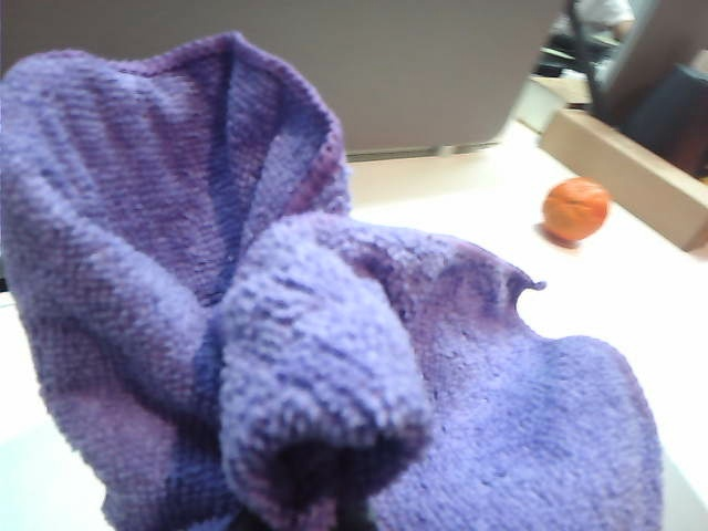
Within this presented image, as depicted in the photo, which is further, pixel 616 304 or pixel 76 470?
pixel 616 304

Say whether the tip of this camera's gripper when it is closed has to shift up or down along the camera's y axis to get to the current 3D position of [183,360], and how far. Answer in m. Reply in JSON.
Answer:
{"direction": "up", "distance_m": 0.021}

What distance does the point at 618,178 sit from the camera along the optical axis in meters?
0.737

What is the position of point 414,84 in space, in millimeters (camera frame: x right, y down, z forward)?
(60, -215, 594)

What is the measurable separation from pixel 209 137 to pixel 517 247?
1.674 ft

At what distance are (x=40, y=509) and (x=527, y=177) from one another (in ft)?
2.243

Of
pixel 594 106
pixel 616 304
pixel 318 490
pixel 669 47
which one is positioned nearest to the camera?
pixel 318 490

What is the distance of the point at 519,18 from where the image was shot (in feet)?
1.975

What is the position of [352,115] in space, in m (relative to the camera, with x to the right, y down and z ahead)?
(-0.013, -0.174, 0.579)

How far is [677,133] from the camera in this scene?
717 mm

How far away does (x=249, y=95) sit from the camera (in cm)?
12.2

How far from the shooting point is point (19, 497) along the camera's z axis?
26.5 cm

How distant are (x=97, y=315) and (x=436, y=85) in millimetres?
588

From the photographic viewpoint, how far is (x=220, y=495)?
0.291 feet

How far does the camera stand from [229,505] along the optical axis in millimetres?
89

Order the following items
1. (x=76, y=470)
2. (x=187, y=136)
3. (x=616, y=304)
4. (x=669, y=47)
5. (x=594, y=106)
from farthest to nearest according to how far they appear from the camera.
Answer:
1. (x=594, y=106)
2. (x=669, y=47)
3. (x=616, y=304)
4. (x=76, y=470)
5. (x=187, y=136)

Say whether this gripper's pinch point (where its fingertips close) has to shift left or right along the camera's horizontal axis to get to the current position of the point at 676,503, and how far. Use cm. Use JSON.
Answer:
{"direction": "right", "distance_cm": 21.9}

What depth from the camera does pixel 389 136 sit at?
635 mm

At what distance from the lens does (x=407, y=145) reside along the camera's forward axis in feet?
2.191

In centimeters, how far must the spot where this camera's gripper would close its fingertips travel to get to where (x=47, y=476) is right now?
25.8

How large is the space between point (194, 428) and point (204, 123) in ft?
0.237

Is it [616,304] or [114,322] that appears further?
[616,304]

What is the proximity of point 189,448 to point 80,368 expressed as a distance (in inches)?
1.00

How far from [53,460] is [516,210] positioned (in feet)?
1.828

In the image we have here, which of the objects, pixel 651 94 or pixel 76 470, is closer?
pixel 76 470

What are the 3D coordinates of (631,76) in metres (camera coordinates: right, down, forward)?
(0.398, -0.283, 0.751)

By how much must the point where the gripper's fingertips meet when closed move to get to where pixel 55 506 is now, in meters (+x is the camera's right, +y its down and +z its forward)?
(-0.154, 0.089, 0.172)
